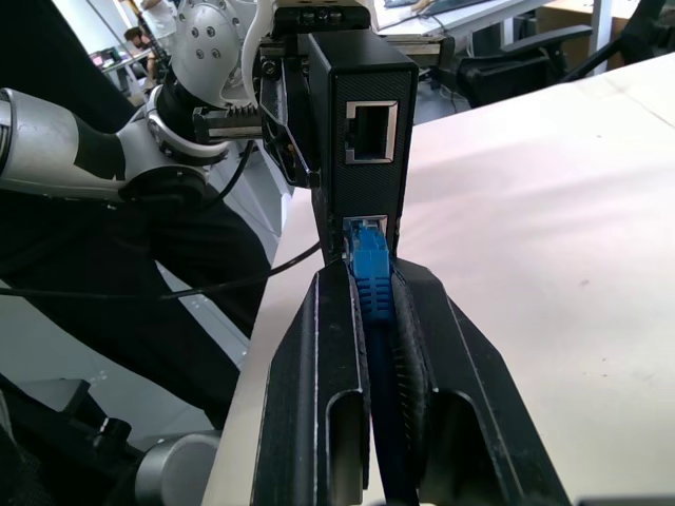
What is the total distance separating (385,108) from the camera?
3.59 inches

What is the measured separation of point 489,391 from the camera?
2.37 inches

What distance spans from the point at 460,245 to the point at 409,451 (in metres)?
0.299

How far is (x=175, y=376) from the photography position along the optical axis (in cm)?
78.4

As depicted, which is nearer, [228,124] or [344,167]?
[344,167]

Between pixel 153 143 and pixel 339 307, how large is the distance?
0.907 feet

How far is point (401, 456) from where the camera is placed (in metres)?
0.067

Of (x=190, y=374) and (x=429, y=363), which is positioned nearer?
(x=429, y=363)

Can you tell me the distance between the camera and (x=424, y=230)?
377 millimetres

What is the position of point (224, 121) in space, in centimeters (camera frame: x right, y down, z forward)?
(-4.4, -5.4, 17.1)

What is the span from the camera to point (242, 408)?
0.298 meters

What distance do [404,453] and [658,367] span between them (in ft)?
0.717

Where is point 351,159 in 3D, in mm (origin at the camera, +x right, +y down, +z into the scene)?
(5, -22, 97)

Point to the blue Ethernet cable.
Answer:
[371,276]

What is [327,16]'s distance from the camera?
0.141 metres

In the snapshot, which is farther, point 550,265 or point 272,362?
point 550,265

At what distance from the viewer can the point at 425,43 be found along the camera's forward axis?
14.3cm

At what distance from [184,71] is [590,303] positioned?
28.7 centimetres
